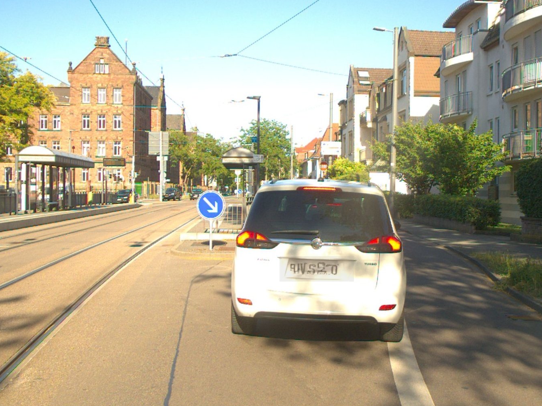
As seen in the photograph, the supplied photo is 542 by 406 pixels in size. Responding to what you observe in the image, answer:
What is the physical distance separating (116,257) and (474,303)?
828cm

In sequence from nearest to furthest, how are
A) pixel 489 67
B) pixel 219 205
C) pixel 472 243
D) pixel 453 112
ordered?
1. pixel 219 205
2. pixel 472 243
3. pixel 489 67
4. pixel 453 112

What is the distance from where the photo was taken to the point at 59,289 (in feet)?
33.0

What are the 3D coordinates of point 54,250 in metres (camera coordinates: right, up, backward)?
(-5.41, -1.13, -16.49)

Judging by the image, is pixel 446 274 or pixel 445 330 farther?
pixel 446 274

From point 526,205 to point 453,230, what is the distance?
5.53 meters

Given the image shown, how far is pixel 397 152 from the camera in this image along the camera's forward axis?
34.6 meters

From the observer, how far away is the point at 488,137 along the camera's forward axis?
2859cm

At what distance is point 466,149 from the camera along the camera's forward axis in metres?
29.7

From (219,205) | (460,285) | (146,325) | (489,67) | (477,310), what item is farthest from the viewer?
(489,67)

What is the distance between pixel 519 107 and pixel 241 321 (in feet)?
85.0

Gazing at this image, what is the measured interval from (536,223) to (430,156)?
12.4m

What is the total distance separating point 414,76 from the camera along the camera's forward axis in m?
49.4

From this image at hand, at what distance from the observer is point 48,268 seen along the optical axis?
42.8 ft

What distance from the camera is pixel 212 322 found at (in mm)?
7600

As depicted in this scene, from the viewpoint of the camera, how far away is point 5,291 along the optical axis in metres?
9.93

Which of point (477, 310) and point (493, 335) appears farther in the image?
point (477, 310)

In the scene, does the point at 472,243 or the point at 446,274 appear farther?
the point at 472,243

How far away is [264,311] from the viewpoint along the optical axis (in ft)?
20.7

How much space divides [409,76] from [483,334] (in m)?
44.2

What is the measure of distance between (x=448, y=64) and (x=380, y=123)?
78.0 feet

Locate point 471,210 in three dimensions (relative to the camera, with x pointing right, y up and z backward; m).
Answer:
(7.25, -0.27, -23.44)

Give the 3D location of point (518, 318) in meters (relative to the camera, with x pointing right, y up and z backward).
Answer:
(3.22, -1.43, -8.42)
